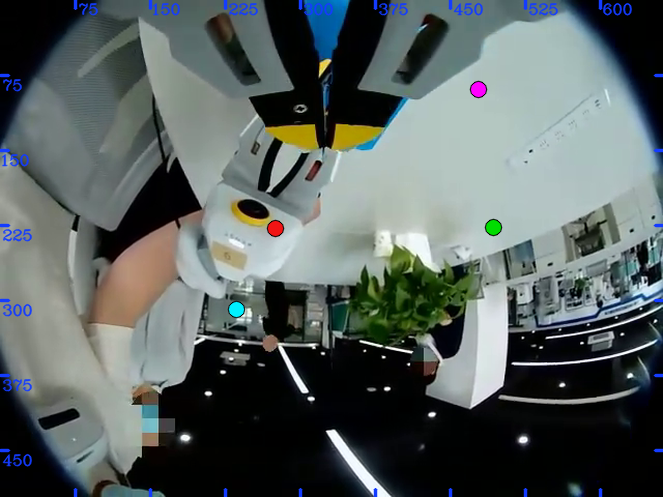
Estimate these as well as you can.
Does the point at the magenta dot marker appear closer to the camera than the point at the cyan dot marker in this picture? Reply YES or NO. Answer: YES.
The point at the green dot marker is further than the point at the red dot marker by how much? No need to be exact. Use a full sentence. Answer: The depth of the point at the green dot marker exceeds that of the point at the red dot marker by 41 cm.
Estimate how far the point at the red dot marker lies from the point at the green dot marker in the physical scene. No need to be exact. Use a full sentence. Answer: Between the point at the green dot marker and the point at the red dot marker, the distance is 70 cm.
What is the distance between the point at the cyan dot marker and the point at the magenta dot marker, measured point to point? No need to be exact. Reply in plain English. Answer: Straight-line distance, the point at the cyan dot marker to the point at the magenta dot marker: 526 cm.
